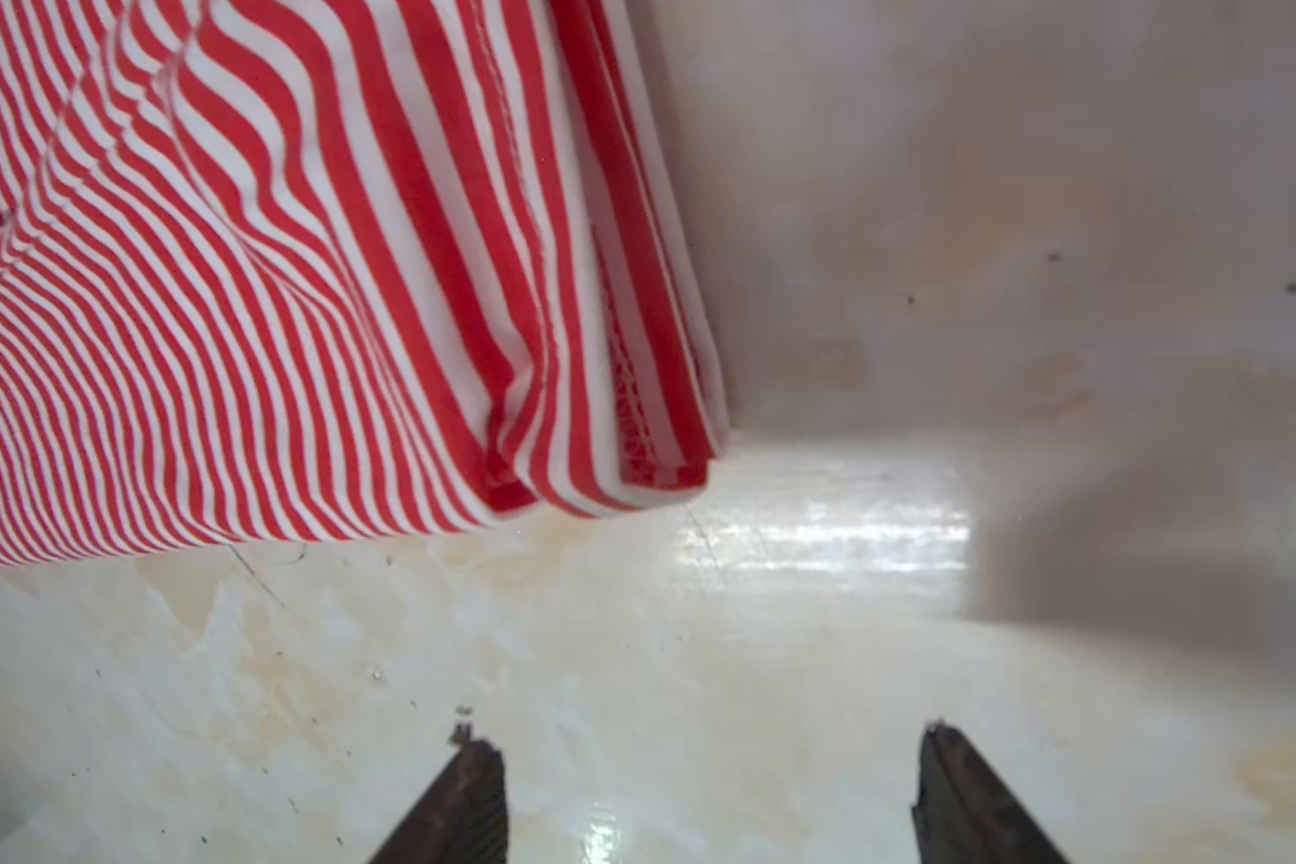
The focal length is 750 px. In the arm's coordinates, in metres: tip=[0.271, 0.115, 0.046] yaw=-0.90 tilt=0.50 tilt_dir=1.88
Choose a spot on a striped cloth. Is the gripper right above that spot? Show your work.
Striped cloth: pixel (181, 226)
Spot straight below the gripper: (802, 614)
Offset right in the image ≈ -0.139 m
Offset up in the image ≈ 0.054 m
Image right, in the arm's axes = (cos(yaw), sin(yaw)) = (cos(-0.90), sin(-0.90)) = (0.622, -0.783)
Image up, in the arm's axes = (-sin(yaw), cos(yaw)) = (0.783, 0.622)
Move = offset right × image right + offset up × image up = -0.139 × (0.622, -0.783) + 0.054 × (0.783, 0.622) = (-0.044, 0.142) m
Goal = tip + move = (0.271, 0.115) + (-0.044, 0.142) = (0.227, 0.257) m
Distance to move = √((-0.044)² + 0.142²) = 0.149 m
Lined up (within 0.02 m)? 0.149 ≥ 0.02, so no
